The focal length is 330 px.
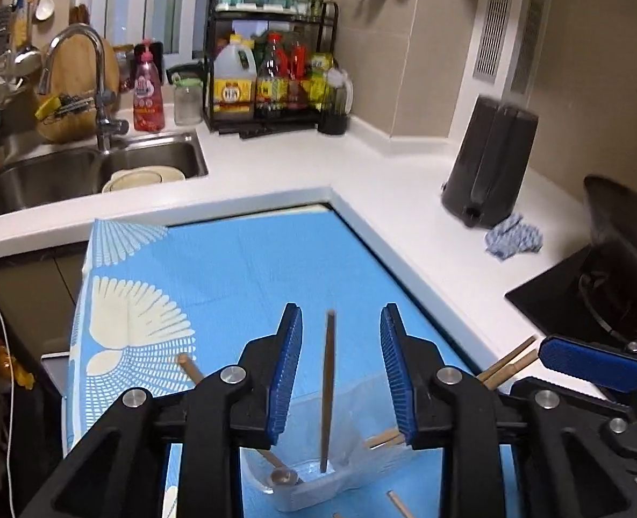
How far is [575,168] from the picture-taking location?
2.142 ft

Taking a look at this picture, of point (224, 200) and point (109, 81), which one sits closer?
point (224, 200)

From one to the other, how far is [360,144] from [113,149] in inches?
28.53

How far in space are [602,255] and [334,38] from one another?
38.33 inches

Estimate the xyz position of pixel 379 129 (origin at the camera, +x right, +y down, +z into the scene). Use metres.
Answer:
(0.161, -0.346, 0.831)

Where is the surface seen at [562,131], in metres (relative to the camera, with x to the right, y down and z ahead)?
(0.651, -0.330, 0.659)

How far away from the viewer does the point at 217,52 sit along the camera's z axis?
0.79 m

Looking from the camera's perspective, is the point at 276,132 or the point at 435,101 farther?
the point at 276,132

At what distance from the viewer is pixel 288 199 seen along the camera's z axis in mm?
643

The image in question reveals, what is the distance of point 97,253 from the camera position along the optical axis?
17.75 inches

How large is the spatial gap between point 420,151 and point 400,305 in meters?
0.54

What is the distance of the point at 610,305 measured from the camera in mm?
400

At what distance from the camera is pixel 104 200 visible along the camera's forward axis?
1.760 ft

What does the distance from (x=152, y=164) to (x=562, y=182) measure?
1.14m

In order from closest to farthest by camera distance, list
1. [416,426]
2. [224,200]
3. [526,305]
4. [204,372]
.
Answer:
[416,426] < [204,372] < [526,305] < [224,200]

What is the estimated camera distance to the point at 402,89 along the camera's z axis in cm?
71.7

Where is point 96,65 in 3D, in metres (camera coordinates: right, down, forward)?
(-0.606, -0.487, 0.617)

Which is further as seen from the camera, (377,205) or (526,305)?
(377,205)

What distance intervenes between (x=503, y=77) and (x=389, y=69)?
30.3cm

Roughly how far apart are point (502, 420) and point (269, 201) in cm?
59.7

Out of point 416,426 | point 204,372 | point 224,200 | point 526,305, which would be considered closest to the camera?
point 416,426

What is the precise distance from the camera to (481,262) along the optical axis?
1.657ft

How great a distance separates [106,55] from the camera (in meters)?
0.66
